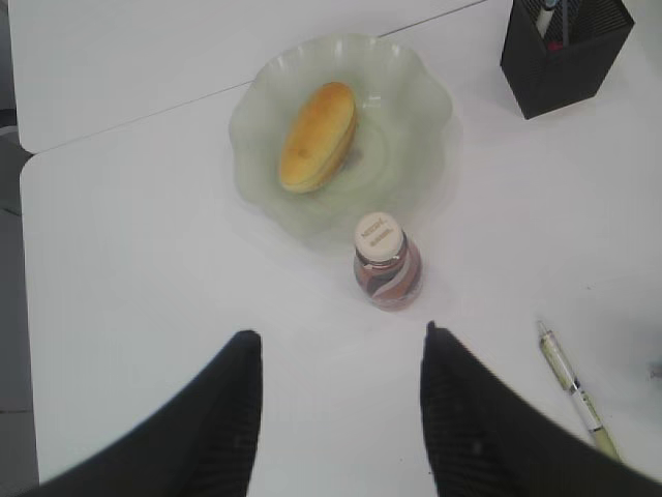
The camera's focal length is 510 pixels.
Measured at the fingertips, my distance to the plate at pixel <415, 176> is 38.9 cm.
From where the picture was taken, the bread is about 48.1 cm away.
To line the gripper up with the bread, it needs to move 1.9 cm left.
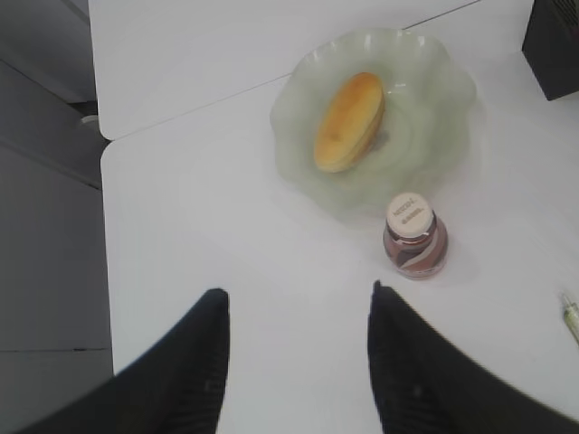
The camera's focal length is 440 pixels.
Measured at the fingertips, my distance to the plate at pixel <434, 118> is 42.7 cm.
